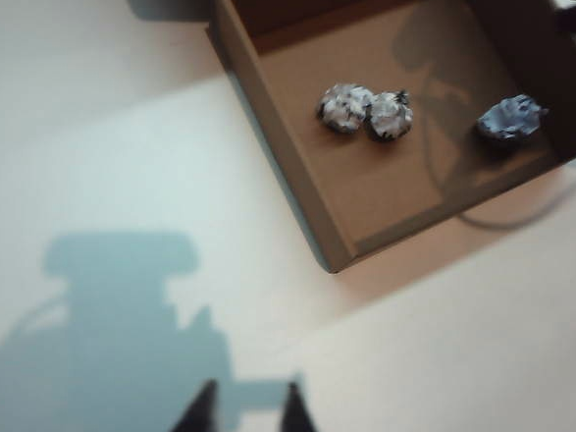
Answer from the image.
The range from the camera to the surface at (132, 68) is 0.320m.
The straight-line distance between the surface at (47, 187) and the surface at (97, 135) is 0.047m.
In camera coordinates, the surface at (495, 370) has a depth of 0.298m.
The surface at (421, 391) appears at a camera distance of 0.289m.
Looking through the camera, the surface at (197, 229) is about 0.299m away.
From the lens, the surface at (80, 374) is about 0.271m away.
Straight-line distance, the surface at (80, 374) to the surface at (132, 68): 0.207m.
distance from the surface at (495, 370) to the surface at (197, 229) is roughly 0.221m
